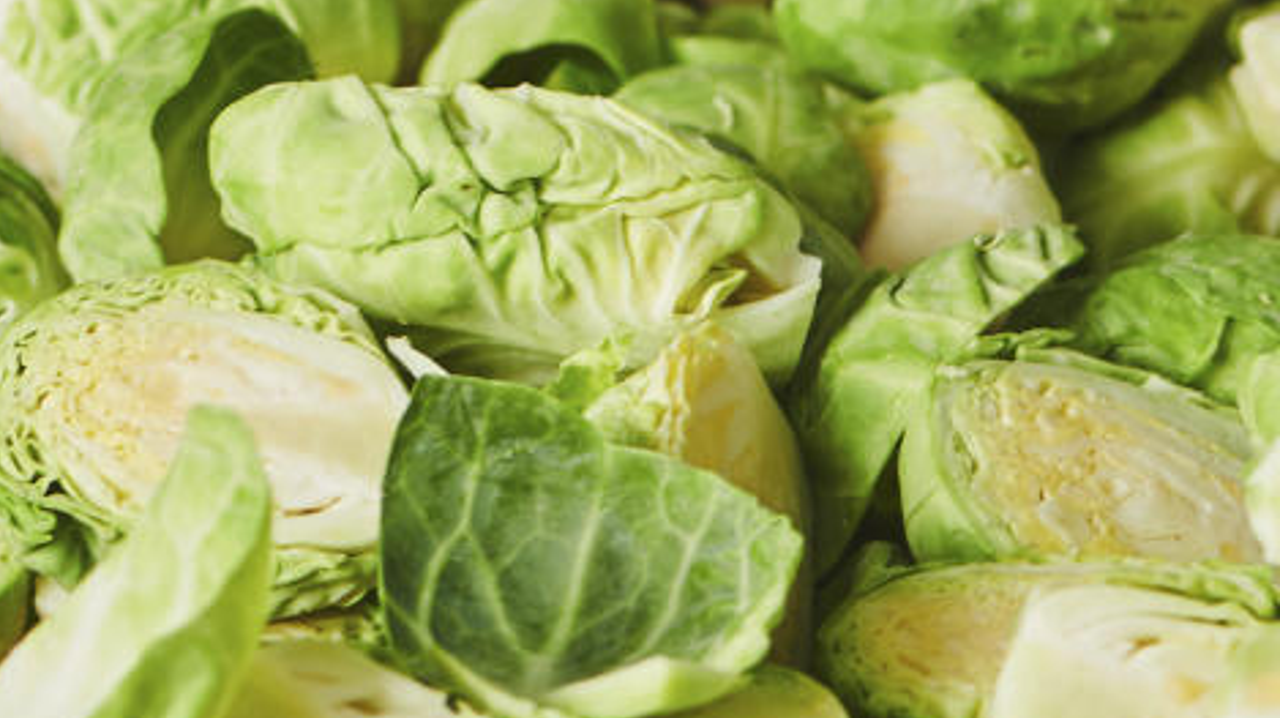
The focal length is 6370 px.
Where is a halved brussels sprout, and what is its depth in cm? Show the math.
Location: (517, 219)
Opposite edges: (208, 165), (814, 282)
Size in the image = √((814 - 208)² + (282 - 165)²) = 617 px
Actual size ≈ 4.6 cm
Depth = focal length × actual size / size in the image = 6370 × 4.6 / 617 = 47.5 cm
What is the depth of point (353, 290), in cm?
47.6
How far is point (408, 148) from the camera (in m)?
0.48
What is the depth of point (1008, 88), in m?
0.52
